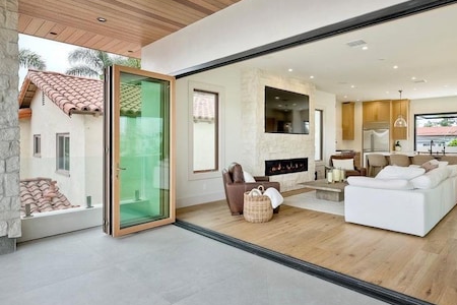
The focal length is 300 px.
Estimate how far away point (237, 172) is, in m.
5.104
